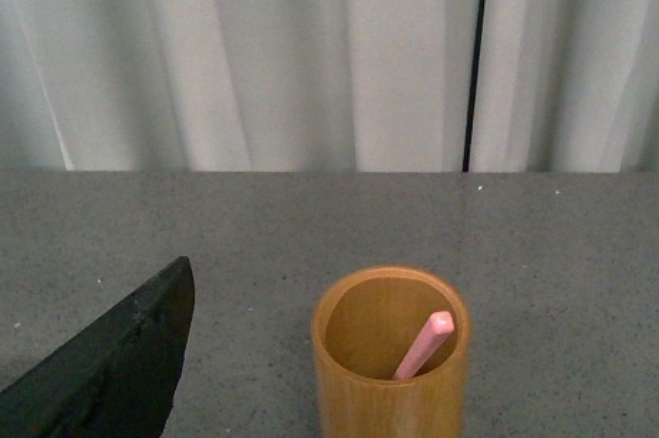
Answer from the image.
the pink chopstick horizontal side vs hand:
right
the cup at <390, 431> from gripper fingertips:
0.201 m
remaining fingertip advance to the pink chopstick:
0.061 m
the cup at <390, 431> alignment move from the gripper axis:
0.001 m to the right / 0.180 m down
